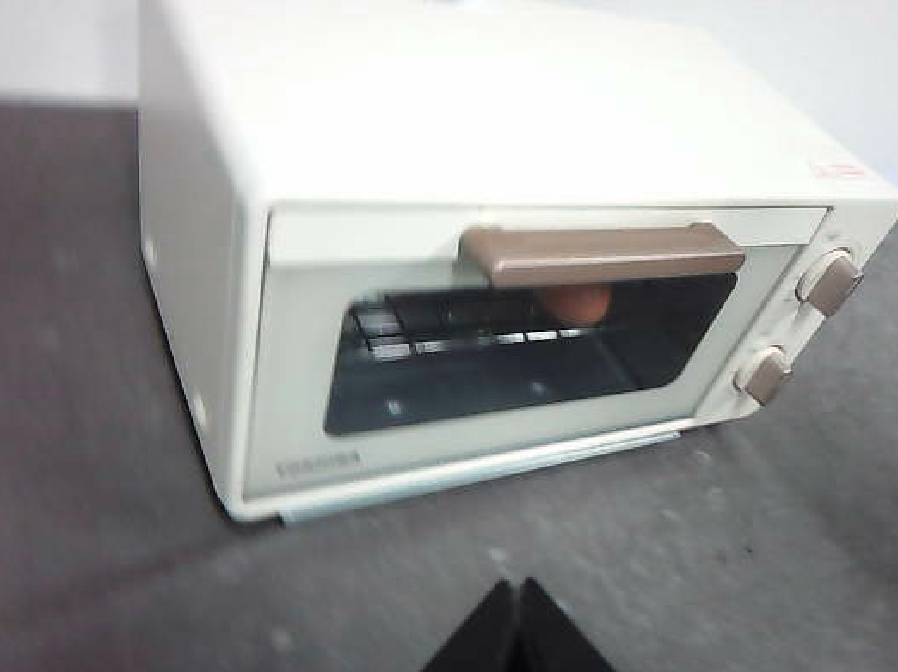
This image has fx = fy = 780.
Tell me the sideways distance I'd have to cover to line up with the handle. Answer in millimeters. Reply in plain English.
It's 11 millimeters to the right.
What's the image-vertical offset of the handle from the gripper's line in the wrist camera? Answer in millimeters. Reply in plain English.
Around 22 millimeters up, I think.
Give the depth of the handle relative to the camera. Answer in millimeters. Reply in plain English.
Approximately 303 millimeters.
